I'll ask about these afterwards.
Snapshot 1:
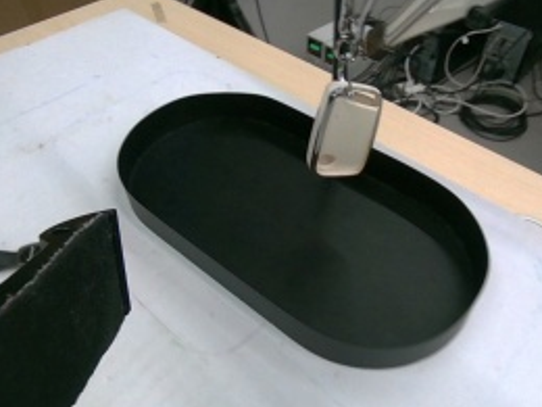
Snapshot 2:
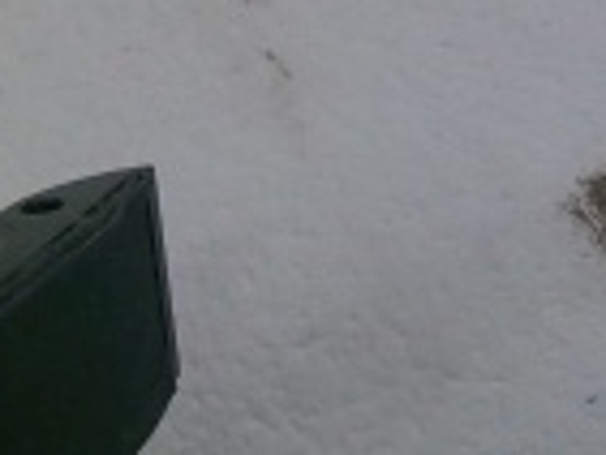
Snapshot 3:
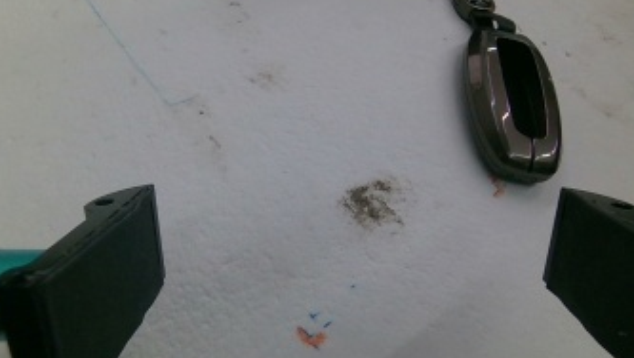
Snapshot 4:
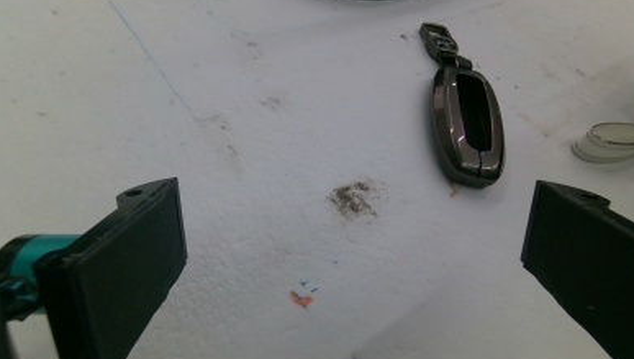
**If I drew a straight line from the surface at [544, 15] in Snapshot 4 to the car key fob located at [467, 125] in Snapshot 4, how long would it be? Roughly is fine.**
My estimate is 23 cm.

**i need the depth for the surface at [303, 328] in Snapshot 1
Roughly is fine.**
Maybe 26 cm.

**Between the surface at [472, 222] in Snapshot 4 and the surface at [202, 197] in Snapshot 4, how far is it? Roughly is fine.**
About 13 cm.

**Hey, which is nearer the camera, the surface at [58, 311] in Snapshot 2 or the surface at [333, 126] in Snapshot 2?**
The surface at [58, 311] in Snapshot 2 is closer to the camera.

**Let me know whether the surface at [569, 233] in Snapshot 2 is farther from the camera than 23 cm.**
no

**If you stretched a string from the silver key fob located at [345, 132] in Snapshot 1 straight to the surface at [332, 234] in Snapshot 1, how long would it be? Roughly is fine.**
Roughly 9 cm.

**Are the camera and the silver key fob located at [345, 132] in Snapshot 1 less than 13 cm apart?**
no

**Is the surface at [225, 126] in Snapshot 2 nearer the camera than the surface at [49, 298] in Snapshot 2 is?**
no

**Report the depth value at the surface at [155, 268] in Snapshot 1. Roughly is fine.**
The camera is 32 cm from the surface at [155, 268] in Snapshot 1.

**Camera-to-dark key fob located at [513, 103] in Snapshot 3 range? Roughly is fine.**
The dark key fob located at [513, 103] in Snapshot 3 sits about 18 cm away.

